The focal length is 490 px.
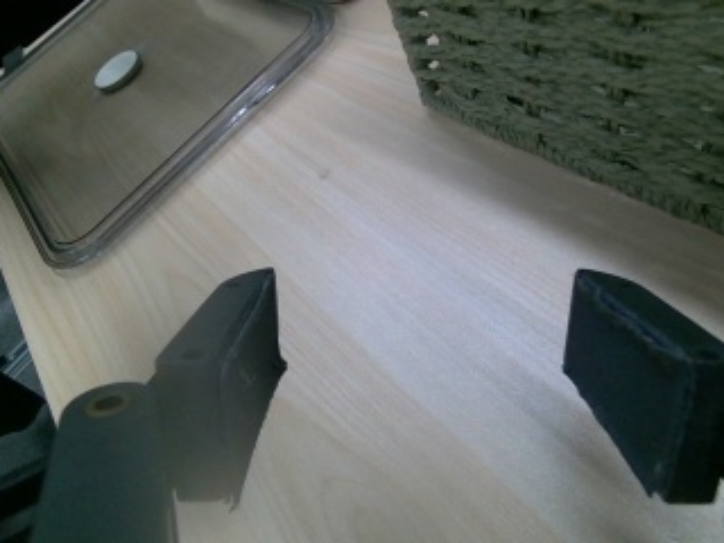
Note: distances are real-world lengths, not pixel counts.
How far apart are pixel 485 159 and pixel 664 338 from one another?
0.125 m

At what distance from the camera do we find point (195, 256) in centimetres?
22.1

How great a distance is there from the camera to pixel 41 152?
0.330 meters

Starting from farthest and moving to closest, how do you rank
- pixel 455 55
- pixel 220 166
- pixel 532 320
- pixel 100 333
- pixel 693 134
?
1. pixel 220 166
2. pixel 100 333
3. pixel 455 55
4. pixel 532 320
5. pixel 693 134

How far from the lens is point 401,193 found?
19.3cm

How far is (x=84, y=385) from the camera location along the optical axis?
207 millimetres

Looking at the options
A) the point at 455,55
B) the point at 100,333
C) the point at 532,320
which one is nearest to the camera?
the point at 532,320

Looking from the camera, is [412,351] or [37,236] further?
[37,236]

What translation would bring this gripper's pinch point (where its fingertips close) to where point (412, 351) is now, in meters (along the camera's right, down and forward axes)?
(0.004, 0.018, 0.045)

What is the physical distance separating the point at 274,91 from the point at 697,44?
0.669 ft

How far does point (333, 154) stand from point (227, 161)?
0.201 feet

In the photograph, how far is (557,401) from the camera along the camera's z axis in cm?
13.3

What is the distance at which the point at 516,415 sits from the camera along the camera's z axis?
135 mm

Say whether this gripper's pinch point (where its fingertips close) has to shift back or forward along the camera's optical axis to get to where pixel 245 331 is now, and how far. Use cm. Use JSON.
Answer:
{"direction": "back", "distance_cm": 2.9}

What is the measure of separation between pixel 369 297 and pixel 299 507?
0.231 feet

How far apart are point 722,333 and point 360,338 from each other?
0.104m

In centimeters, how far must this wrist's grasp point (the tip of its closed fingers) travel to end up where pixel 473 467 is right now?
5.3

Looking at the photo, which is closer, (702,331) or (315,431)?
(702,331)

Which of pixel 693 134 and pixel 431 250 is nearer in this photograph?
pixel 693 134

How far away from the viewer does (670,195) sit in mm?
140

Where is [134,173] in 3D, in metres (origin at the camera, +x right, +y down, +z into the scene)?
(-0.125, -0.054, 0.275)

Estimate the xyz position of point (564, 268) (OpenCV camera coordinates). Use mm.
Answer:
(63, -1, 151)

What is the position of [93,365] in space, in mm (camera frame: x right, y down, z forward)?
(-113, 40, 211)

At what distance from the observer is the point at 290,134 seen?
239 millimetres

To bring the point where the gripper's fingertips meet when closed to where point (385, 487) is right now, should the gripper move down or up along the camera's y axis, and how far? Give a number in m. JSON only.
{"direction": "down", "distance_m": 0.054}

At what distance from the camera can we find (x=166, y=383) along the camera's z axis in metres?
0.070

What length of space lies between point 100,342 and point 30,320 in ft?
0.183
